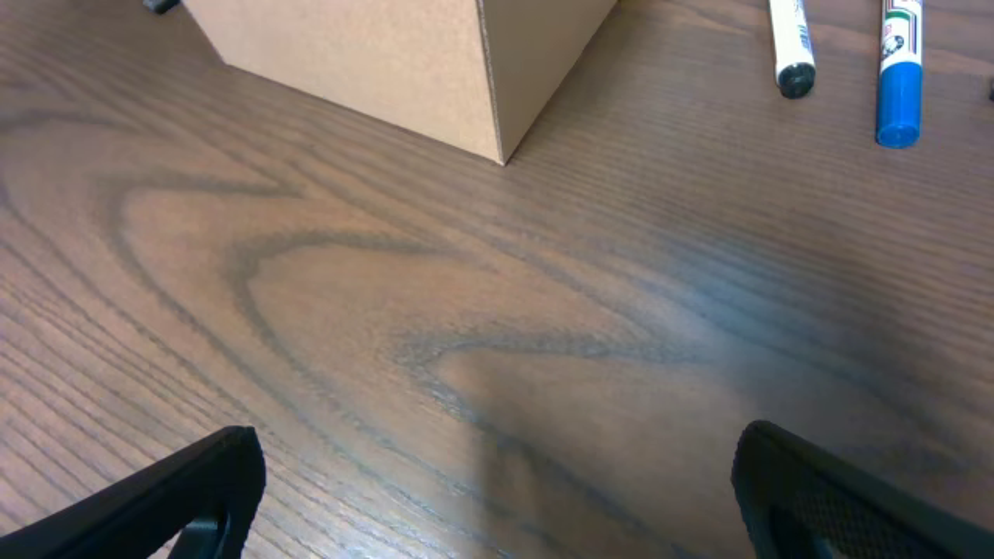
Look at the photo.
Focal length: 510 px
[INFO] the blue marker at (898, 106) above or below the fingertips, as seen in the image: above
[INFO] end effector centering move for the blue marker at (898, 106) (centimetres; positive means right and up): 17.3, 4.9
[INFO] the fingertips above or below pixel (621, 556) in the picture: above
